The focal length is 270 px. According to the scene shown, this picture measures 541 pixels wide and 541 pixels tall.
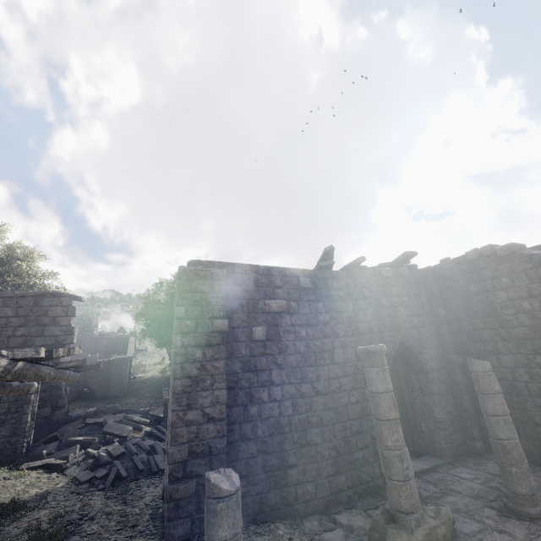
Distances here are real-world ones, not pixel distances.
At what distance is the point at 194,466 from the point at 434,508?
16.7ft

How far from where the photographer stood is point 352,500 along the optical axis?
297 inches

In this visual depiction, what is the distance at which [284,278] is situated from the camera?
9.08 m

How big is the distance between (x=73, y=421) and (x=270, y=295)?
12.6 metres

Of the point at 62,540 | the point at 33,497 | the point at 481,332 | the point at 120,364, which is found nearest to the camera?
the point at 62,540

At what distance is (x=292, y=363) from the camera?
8.22 m

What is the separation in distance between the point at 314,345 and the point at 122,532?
6471mm

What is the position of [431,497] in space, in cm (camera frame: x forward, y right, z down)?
(722, 430, 606)

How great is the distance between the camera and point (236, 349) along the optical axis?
25.2ft

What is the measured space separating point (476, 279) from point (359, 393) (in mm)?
6051

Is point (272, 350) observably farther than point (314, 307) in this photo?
No

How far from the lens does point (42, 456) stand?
33.3ft

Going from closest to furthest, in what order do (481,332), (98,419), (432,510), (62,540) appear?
(432,510), (62,540), (481,332), (98,419)

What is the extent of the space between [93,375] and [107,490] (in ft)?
62.3

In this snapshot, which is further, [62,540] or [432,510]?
[62,540]

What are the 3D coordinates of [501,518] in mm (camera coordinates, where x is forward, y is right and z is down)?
(6039, 5162, 5539)

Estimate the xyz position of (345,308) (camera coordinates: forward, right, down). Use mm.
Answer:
(9648, 2668, 1372)

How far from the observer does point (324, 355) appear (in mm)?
8711

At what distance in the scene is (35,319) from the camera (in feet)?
38.2

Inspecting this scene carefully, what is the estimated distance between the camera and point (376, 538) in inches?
201

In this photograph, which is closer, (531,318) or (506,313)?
(531,318)

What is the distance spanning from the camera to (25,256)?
16.2 metres

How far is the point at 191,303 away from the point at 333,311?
4.86 m
